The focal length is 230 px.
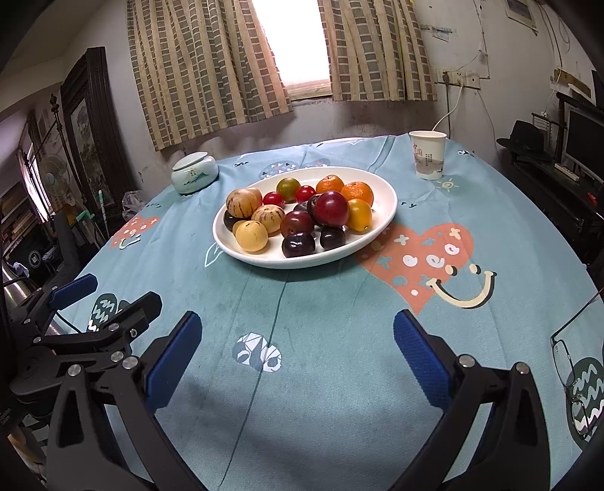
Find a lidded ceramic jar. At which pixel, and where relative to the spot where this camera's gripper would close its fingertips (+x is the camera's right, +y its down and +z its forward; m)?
(194, 172), offset (-0.269, -0.228, 0.406)

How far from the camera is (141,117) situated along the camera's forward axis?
1086mm

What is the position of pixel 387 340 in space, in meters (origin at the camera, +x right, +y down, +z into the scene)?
(0.071, 0.076, 0.168)

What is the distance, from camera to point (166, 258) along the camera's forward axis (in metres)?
0.331

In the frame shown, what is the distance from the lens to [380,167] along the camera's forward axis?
44.1 cm

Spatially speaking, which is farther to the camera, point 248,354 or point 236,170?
point 236,170

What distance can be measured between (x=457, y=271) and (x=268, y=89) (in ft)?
3.467

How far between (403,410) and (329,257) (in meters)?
0.150

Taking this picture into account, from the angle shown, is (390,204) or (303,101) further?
(303,101)

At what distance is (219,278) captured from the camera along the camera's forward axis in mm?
269

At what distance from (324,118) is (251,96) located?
1.188 feet

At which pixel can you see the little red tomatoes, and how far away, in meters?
(273,197), 0.347 meters

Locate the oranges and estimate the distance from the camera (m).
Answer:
(358, 191), 0.294 m

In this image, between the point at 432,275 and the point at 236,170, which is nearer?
the point at 432,275

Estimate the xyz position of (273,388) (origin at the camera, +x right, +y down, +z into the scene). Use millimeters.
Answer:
(-19, 110, 156)

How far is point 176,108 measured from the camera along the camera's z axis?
3.199 ft

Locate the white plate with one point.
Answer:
(385, 215)

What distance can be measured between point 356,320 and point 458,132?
1.185 m

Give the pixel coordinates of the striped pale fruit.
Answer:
[242, 203]

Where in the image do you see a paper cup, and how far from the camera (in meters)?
(429, 155), 0.339 meters

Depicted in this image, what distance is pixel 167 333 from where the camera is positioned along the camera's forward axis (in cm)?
21.3

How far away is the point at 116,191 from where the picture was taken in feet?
4.103

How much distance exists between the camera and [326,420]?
12.7 centimetres
